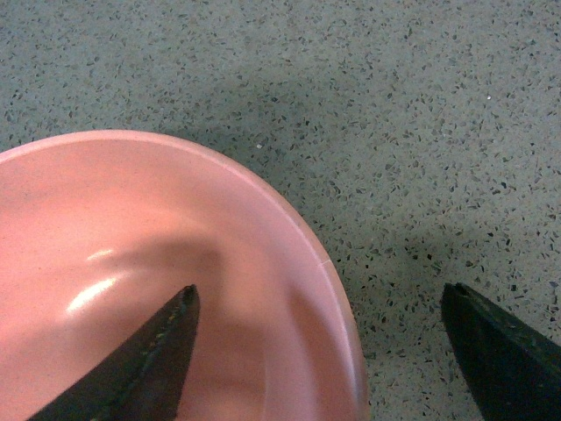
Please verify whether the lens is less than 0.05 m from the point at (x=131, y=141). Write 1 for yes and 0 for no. 0
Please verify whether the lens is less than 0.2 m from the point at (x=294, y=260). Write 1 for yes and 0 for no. 1
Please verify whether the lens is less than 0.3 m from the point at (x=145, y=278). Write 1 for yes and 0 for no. 1
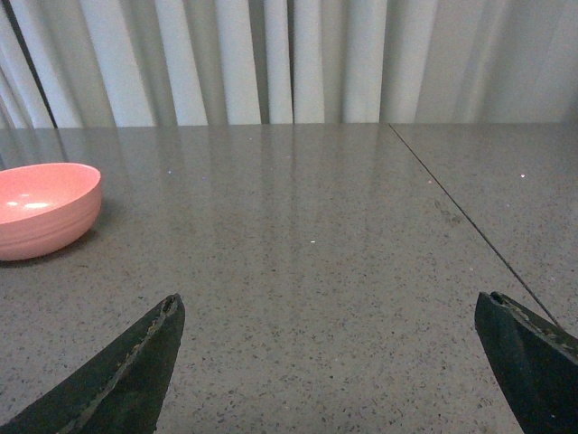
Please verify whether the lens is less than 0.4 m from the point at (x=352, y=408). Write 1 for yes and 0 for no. 1
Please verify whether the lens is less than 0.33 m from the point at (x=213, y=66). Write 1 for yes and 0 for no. 0
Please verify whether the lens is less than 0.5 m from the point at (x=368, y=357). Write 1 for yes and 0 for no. 1
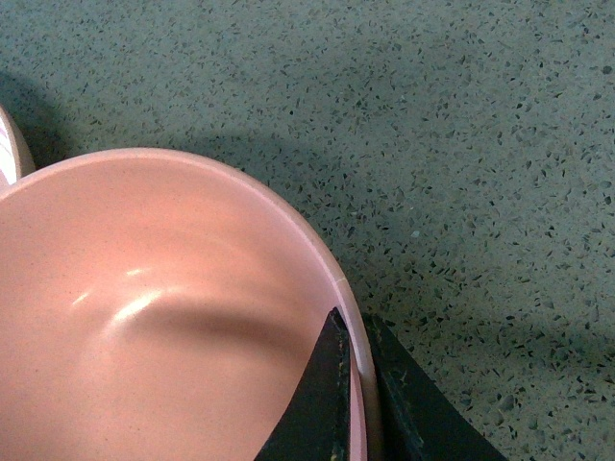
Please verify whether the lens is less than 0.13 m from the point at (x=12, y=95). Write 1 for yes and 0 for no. 0
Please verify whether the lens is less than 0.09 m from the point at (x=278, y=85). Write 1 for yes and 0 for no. 0
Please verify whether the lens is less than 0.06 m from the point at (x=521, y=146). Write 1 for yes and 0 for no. 0
